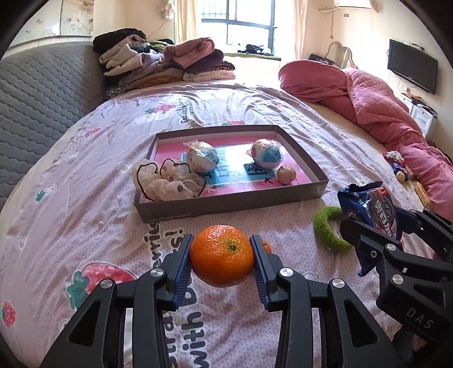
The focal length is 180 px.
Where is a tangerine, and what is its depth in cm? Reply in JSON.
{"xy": [222, 258], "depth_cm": 9.0}
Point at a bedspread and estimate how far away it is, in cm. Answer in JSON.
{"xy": [78, 230], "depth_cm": 20.7}
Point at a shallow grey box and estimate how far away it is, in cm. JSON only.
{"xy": [151, 211], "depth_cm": 22.4}
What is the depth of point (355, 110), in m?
0.508
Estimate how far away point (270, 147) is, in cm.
28.4
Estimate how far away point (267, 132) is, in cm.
41.1
